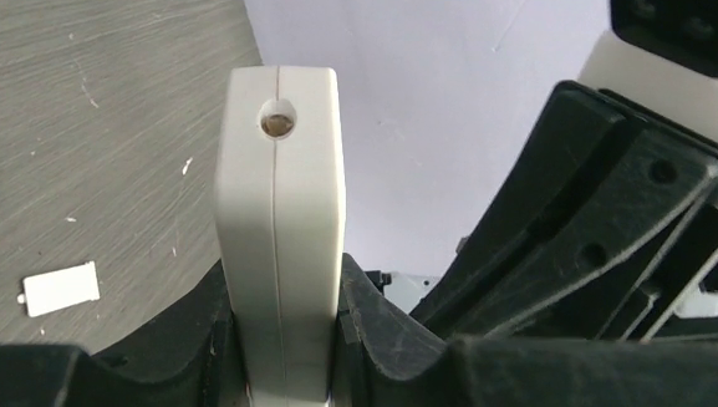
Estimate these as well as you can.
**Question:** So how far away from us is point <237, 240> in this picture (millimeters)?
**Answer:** 82

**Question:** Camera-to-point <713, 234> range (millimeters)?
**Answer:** 191

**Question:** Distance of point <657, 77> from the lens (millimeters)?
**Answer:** 190

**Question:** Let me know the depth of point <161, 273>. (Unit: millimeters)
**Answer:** 436

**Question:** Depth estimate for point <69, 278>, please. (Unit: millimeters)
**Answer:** 333

